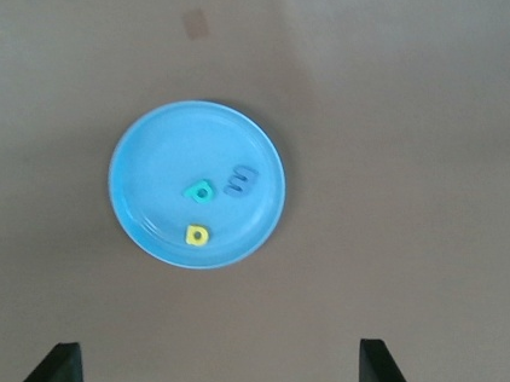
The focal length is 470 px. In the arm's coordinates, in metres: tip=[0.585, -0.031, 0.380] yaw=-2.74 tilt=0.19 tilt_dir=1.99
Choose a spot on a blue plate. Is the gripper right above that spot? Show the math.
Blue plate: at (196, 173)
Spot straight below the gripper: (242, 133)
Gap right in the image ≈ -0.054 m
Gap up in the image ≈ -0.046 m
Image right, in the arm's axes = (cos(yaw), sin(yaw)) = (cos(-2.74), sin(-2.74)) = (-0.920, -0.391)
Image up, in the arm's axes = (-sin(yaw), cos(yaw)) = (0.391, -0.920)
Move = gap right × image right + gap up × image up = -0.054 × (-0.920, -0.391) + (-0.046) × (0.391, -0.920) = (0.032, 0.063) m
New position = tip + move = (0.585, -0.031) + (0.032, 0.063) = (0.617, 0.032) m
Distance to move = √(0.032² + 0.063²) = 0.071 m
Lined up (within 0.02 m)? 0.071 ≥ 0.02, so no
